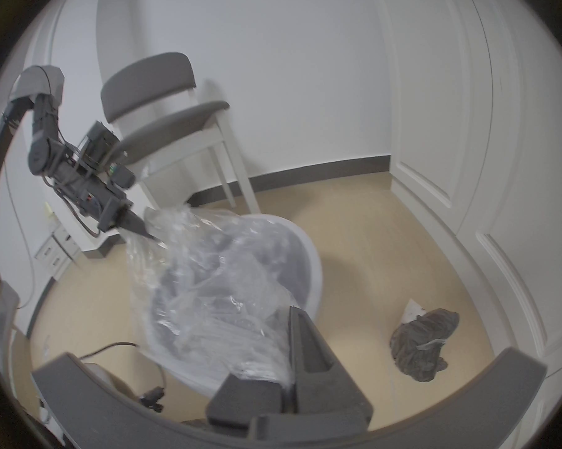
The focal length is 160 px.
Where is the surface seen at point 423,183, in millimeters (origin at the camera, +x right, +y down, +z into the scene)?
(434, -127, 379)

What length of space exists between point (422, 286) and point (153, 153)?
68.1 centimetres

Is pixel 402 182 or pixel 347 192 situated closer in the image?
pixel 402 182

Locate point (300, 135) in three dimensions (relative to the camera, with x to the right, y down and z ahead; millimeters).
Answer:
(91, -427, 710)

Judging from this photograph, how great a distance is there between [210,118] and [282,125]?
434mm

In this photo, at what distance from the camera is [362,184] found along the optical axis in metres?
0.719

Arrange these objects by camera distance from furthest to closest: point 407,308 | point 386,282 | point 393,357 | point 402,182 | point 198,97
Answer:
point 198,97 > point 402,182 > point 386,282 > point 407,308 > point 393,357

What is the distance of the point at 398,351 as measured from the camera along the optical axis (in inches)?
5.96

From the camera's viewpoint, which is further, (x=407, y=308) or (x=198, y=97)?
(x=198, y=97)

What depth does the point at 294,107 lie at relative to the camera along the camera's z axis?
626mm

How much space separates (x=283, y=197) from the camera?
2.608 feet

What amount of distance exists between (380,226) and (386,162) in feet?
1.587

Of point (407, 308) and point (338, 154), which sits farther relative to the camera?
point (338, 154)

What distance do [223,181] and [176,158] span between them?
0.445m

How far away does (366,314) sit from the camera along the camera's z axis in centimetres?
29.7

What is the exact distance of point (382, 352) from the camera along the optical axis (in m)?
0.225

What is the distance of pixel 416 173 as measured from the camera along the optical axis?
1.339ft

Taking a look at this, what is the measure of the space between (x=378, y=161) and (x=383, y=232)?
493 millimetres

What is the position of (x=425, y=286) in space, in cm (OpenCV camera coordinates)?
(35.5, 15.1, 29.1)

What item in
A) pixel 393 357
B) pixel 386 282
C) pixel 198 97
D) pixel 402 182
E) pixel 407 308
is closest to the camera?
pixel 393 357

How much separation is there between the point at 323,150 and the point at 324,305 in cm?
69.8

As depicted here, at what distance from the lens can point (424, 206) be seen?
1.319 ft

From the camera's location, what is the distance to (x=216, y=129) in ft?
1.076
